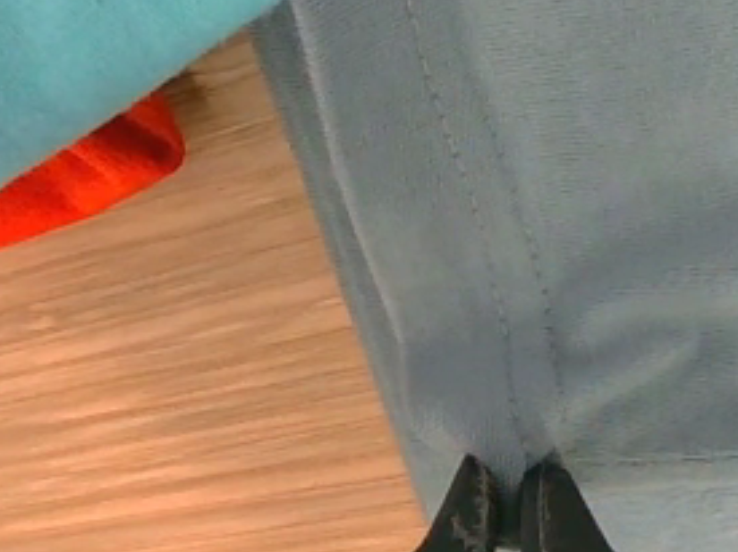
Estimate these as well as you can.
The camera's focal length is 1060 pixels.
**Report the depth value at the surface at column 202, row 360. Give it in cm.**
18.1 cm.

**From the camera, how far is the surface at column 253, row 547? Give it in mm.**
198 mm.

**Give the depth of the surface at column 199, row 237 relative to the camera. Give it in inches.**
6.7 in.

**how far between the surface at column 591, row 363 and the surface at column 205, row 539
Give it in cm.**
8.8 cm.

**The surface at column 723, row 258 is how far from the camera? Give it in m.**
0.139 m.

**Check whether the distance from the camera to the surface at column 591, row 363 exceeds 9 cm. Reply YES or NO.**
YES.

